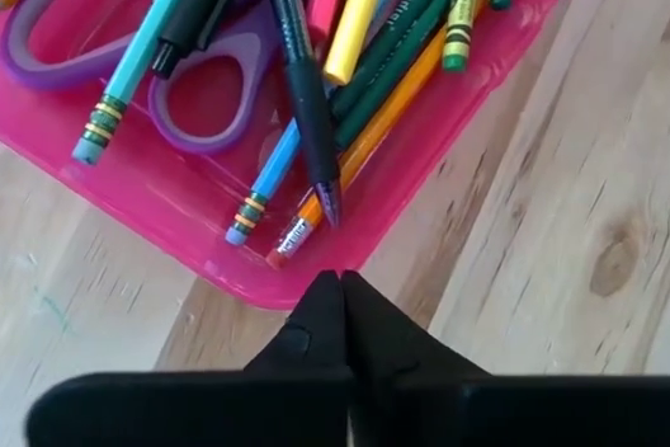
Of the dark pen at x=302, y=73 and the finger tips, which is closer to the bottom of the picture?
the finger tips
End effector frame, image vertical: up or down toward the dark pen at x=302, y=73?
up
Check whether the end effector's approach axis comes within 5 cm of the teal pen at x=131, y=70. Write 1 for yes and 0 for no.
0
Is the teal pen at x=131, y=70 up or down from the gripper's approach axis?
up
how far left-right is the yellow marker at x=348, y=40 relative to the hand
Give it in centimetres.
right 0.2 cm
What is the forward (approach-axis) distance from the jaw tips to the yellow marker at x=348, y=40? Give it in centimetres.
about 3.5 cm
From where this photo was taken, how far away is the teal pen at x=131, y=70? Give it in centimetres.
about 11.6 cm
